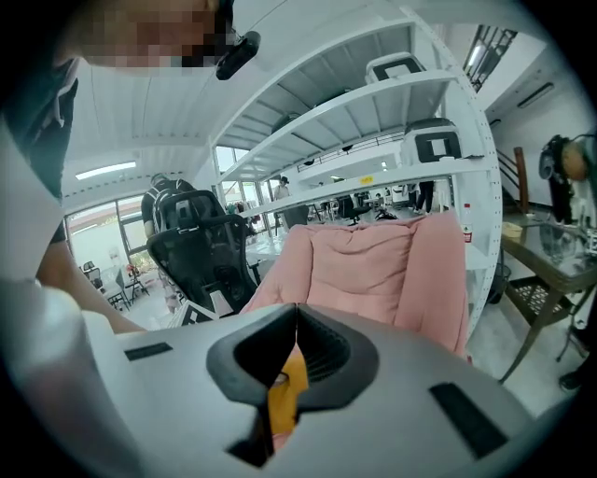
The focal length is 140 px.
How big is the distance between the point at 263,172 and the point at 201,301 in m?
1.379

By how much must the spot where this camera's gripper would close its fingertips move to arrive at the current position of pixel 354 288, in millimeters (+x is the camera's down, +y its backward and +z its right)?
(124, -337, 192)

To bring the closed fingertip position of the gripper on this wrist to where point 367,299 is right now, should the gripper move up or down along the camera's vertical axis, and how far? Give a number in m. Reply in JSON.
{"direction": "down", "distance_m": 0.150}

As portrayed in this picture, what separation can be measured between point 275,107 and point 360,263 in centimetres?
135.5

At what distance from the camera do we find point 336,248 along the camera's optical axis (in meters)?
0.505

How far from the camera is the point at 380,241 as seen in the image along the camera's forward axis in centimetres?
39.9

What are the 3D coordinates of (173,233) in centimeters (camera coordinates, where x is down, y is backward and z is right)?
(-0.8, -51.5, -57.0)

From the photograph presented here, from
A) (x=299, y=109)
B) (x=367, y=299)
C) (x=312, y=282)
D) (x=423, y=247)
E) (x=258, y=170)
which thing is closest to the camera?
(x=423, y=247)

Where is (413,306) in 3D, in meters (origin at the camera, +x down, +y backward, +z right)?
(0.169, -0.262, 0.271)

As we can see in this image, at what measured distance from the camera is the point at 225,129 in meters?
1.023

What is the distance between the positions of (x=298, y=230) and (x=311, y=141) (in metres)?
0.768

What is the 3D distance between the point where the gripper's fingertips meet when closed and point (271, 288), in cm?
48.2

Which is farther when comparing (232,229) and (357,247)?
(232,229)

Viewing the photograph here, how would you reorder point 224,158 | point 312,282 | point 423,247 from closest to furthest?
point 423,247 < point 312,282 < point 224,158

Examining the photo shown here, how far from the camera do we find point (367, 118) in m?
0.687

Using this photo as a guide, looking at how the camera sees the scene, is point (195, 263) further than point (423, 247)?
Yes

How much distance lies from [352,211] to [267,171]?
1773mm

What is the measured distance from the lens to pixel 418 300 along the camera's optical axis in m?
0.256

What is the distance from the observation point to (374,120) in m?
0.724

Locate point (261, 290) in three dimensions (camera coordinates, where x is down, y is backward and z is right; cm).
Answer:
(22.7, -54.9, -15.8)

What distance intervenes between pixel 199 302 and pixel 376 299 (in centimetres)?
90.5

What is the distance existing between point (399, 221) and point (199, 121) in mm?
3169

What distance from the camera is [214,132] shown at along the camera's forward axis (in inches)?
80.75

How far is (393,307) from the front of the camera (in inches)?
13.28

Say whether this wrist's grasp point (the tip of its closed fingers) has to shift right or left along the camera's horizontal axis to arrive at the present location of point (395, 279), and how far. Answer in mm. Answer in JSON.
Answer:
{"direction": "right", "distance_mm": 288}

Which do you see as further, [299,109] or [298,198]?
[299,109]

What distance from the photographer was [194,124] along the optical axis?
177.2cm
